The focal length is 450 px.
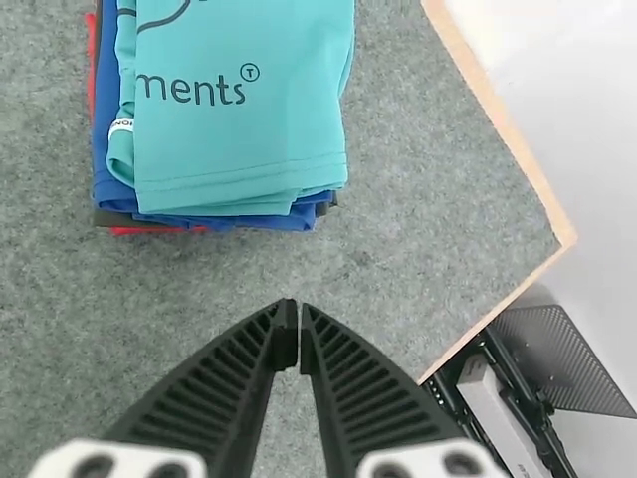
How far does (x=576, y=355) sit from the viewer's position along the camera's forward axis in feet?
2.99

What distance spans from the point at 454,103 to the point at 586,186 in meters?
0.38

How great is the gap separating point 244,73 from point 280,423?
22.1 centimetres

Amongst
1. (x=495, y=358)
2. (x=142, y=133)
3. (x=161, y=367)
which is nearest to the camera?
(x=142, y=133)

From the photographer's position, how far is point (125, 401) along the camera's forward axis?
0.880 ft

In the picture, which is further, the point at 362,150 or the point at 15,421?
the point at 362,150

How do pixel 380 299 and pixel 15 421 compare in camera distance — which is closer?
pixel 15 421

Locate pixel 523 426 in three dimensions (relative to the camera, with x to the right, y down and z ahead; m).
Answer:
(0.454, 0.438, 1.055)

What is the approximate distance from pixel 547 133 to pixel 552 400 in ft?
2.20

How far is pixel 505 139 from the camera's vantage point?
1.432 feet

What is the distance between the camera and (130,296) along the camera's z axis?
0.29 metres

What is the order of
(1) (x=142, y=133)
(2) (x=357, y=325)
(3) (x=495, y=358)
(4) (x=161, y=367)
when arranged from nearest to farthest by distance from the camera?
(1) (x=142, y=133) → (4) (x=161, y=367) → (2) (x=357, y=325) → (3) (x=495, y=358)

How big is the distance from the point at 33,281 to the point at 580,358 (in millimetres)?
962

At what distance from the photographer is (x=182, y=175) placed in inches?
9.87

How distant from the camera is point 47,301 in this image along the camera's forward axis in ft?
0.89

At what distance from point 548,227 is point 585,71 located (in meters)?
0.28

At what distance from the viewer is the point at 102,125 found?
0.844 ft

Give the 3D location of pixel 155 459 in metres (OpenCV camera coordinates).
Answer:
(-0.027, 0.035, 0.071)

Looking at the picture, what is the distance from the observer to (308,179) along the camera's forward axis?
26.0 cm

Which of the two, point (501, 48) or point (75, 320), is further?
point (501, 48)

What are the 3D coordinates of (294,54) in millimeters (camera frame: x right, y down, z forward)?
(-21, -112, 273)

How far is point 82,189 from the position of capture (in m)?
0.29

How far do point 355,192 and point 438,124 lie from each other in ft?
0.37
